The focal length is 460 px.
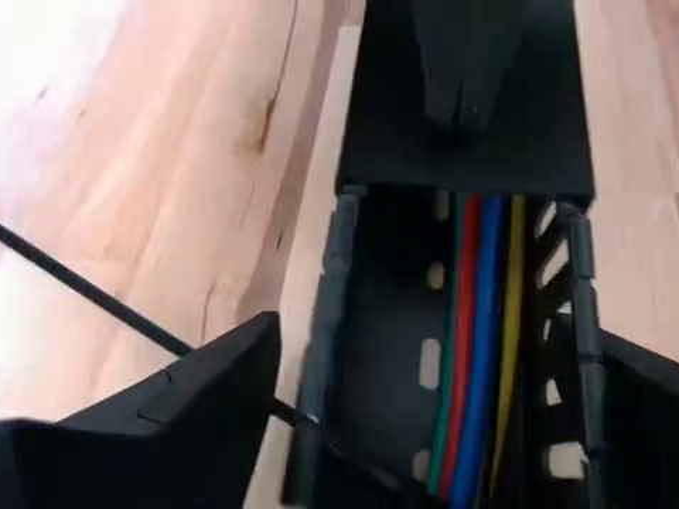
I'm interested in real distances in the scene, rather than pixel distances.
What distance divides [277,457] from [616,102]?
0.170 m

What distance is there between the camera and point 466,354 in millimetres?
109

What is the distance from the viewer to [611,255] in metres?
0.138

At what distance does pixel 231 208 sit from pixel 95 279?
48mm

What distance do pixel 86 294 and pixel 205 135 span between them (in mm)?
70

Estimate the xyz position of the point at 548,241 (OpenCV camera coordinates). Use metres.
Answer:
(0.047, -0.003, 0.099)

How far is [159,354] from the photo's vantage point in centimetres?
13.9

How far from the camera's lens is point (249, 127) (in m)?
0.178

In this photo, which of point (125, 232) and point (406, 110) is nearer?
point (406, 110)

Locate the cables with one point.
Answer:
(480, 325)

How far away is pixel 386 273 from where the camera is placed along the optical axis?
0.122m

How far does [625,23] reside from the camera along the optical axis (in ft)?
0.605

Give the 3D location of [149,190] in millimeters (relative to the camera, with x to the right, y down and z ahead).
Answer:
(-67, -23, 169)

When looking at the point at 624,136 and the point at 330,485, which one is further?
the point at 624,136

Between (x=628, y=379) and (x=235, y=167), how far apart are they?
0.460ft

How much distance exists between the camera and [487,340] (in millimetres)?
108

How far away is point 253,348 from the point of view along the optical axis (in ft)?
0.287
